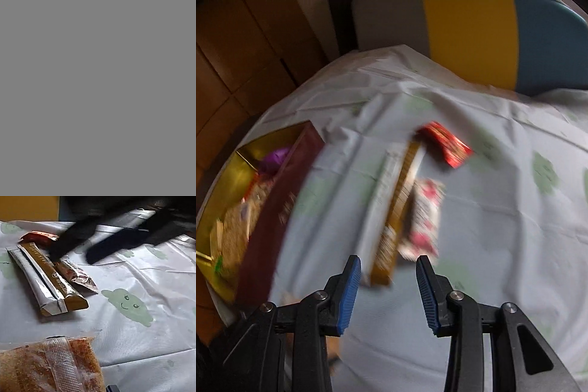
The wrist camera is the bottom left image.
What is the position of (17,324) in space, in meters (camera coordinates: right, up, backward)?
(-0.065, -0.024, -0.156)

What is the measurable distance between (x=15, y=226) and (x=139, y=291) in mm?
271

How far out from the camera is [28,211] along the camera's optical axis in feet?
2.836

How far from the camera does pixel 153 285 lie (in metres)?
0.286

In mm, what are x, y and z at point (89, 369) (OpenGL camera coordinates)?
(-4, -40, -103)

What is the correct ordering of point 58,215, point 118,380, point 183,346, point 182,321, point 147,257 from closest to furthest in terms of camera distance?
1. point 118,380
2. point 183,346
3. point 182,321
4. point 147,257
5. point 58,215

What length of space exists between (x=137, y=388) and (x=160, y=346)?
0.056 m

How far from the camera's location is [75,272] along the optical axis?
0.744ft

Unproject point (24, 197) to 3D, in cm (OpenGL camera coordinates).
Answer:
(-30.5, 46.1, -83.2)

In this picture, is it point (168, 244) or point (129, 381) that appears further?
point (168, 244)

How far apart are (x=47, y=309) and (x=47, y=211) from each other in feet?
2.807

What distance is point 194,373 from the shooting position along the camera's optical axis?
0.158 metres

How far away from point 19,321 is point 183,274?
0.316 meters

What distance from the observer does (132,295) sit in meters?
0.243

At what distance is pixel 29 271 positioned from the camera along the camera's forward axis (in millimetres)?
215

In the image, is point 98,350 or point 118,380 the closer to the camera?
point 118,380

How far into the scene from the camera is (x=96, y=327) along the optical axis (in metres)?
0.178

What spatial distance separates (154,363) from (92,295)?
0.099m

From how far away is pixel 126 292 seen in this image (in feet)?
0.810

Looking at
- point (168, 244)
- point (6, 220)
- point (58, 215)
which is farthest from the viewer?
point (58, 215)

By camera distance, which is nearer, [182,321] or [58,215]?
[182,321]

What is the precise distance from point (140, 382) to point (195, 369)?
6.4 cm

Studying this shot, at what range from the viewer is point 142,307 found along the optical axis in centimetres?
22.6
